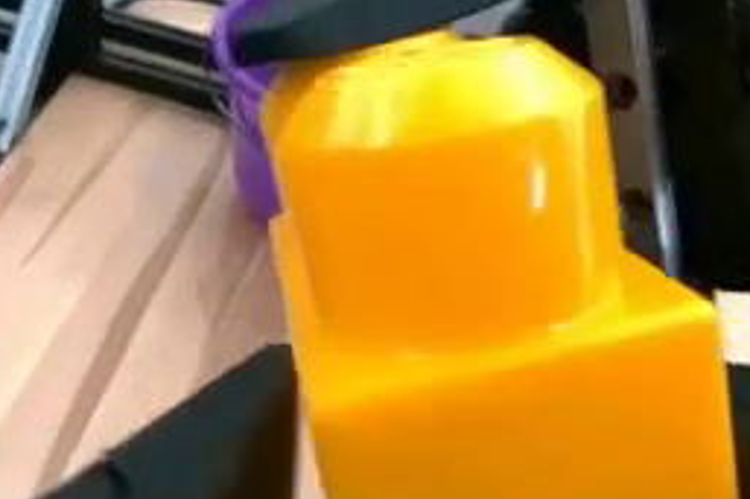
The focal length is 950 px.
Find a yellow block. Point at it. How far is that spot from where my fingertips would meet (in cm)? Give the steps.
Where the fingertips would meet: pixel (480, 387), depth ≈ 10.9 cm
Yellow block: pixel (506, 354), depth ≈ 6.9 cm
Ahead = object depth − fingertip depth = 6.9 − 10.9 = -4.0 cm
Right of the fingertips ≈ -0.2 cm
Down from the fingertips ≈ -0.9 cm
Distance = √(ahead² + right² + down²) = √((-4.0)² + (-0.2)² + (-0.9)²) = 4.1 cm
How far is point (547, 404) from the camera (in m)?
0.068
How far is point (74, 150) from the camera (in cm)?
69.9
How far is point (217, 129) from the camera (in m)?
0.752
